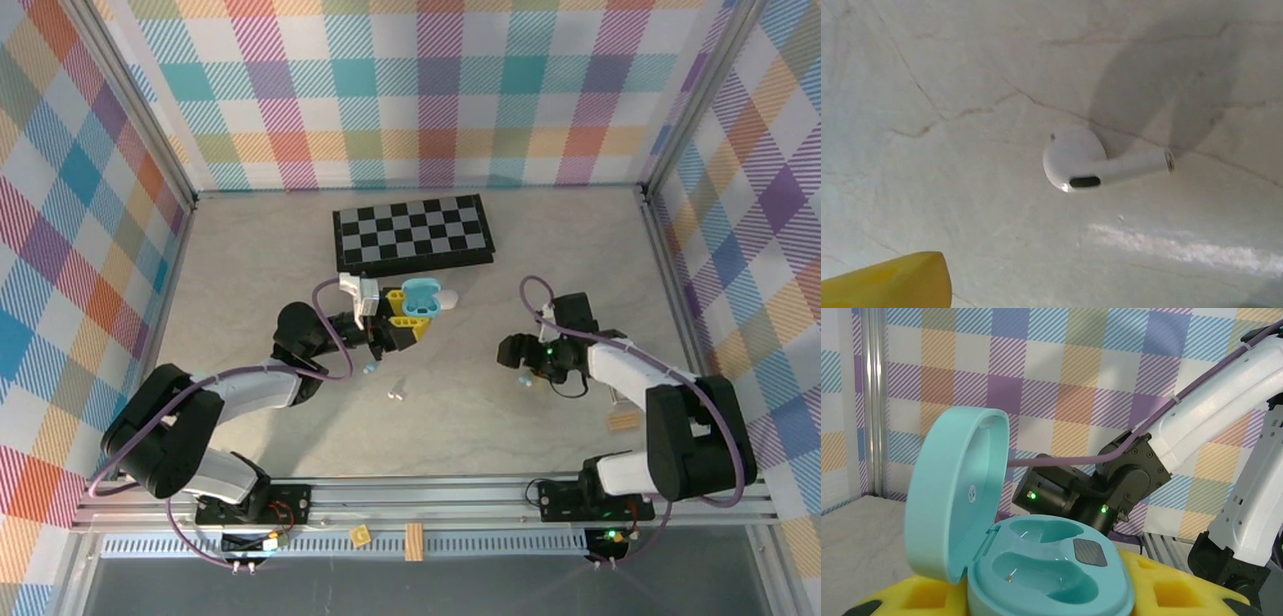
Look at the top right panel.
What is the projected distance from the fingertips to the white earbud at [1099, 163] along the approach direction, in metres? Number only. 0.019
